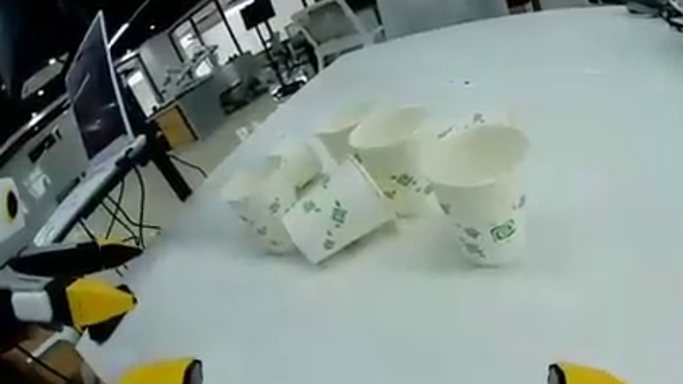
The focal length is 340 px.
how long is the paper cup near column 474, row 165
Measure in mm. 99mm
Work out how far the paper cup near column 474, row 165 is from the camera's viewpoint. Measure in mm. 228mm
